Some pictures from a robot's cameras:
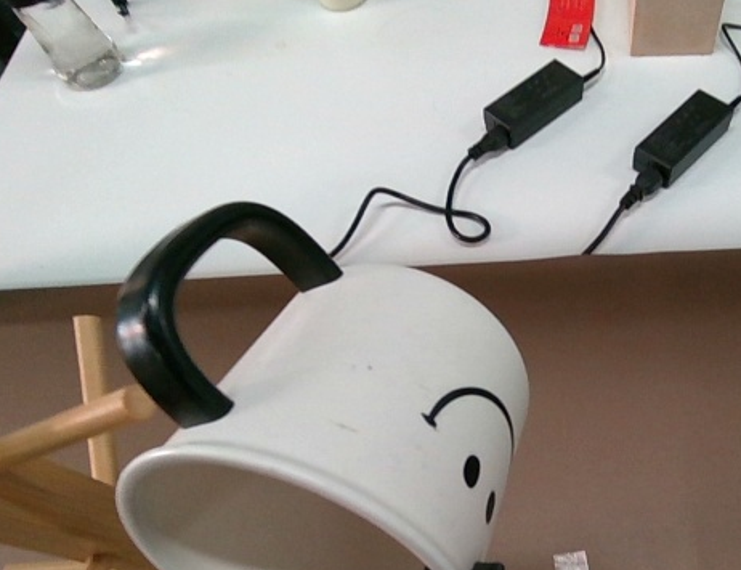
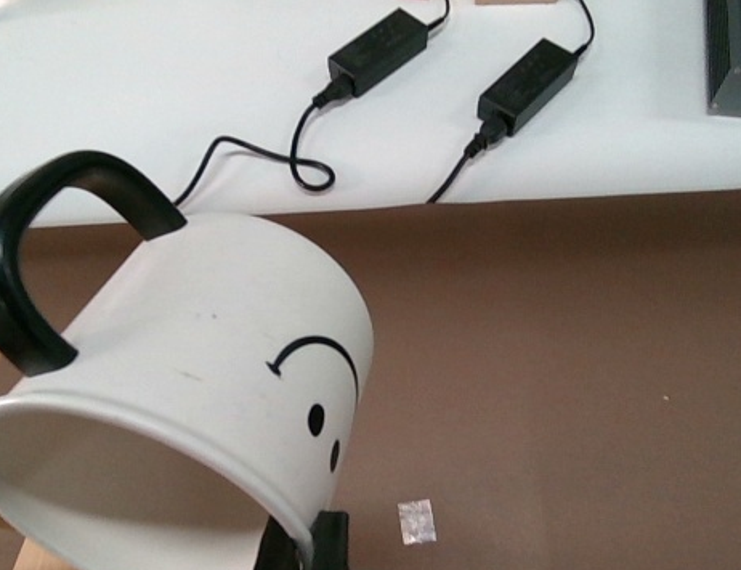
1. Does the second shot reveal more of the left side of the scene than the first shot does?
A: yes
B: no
B
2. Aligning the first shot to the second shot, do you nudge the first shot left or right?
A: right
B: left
B
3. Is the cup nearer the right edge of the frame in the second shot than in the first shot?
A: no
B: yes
A
